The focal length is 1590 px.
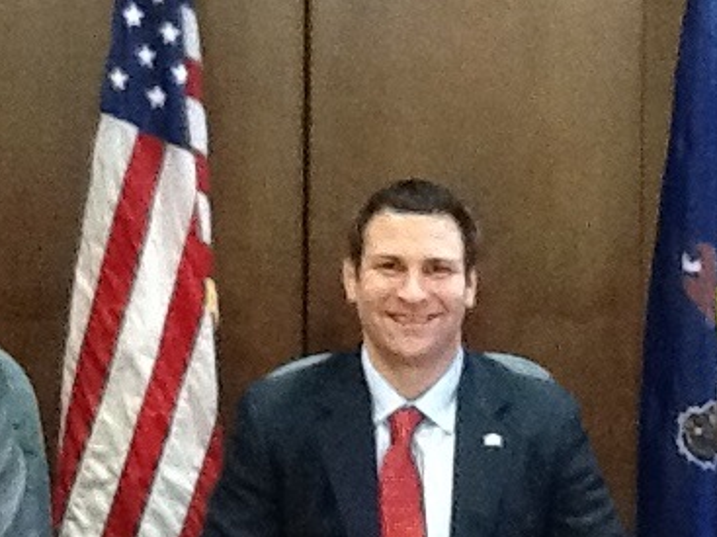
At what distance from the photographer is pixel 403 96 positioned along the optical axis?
11.6 ft

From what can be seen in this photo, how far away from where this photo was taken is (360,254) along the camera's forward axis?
2662 mm

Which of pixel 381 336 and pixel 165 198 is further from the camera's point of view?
pixel 165 198

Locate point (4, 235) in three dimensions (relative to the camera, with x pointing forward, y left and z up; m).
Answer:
(3.55, 0.79, 0.07)

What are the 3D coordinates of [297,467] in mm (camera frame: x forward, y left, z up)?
(2548, 97, -320)

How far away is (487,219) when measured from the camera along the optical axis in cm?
356

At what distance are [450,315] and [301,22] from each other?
3.81ft

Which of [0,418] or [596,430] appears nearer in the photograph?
[0,418]

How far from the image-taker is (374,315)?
2590 mm

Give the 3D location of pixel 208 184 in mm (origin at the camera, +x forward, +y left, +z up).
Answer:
(3450, 326, 182)

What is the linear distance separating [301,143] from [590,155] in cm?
65

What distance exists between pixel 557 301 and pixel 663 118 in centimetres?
47

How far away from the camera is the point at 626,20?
3529mm

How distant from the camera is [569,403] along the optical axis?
8.62 ft

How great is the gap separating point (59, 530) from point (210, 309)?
0.55 m

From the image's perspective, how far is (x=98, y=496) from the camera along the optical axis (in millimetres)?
3268

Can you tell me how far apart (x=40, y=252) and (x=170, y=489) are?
0.66 meters

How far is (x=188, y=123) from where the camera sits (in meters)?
3.33

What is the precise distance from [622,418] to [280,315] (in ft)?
2.66

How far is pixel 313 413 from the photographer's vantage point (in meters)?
2.57
